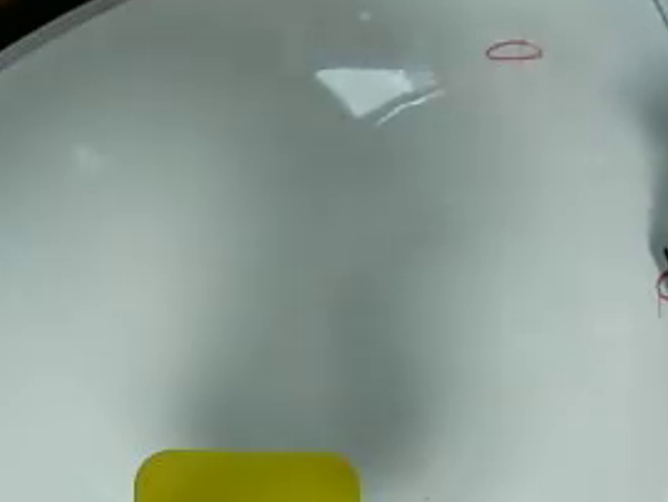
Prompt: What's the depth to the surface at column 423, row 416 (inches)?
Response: 7.8

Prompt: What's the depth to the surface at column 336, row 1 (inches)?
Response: 11.1

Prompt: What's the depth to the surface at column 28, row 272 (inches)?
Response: 7.7

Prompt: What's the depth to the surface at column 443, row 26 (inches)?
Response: 11.4

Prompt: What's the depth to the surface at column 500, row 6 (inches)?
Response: 12.2

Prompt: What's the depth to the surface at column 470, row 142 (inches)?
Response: 10.1

